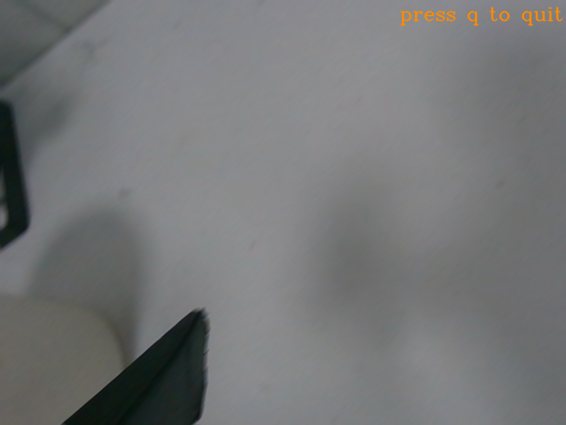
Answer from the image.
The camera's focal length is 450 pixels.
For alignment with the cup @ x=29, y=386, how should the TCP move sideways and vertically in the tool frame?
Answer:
13.3 centimeters left; 8.3 centimeters down
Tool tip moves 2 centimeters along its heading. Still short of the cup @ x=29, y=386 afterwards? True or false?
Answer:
True
